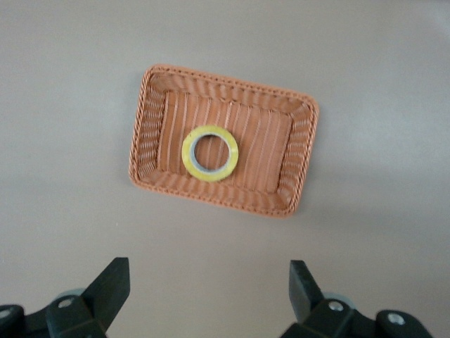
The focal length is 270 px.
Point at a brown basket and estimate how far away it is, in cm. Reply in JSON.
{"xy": [271, 121], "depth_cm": 57.7}
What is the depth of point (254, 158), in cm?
58.8
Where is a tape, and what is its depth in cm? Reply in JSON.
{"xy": [209, 175], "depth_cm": 56.0}
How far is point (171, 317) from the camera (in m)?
0.641
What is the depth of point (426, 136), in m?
0.569
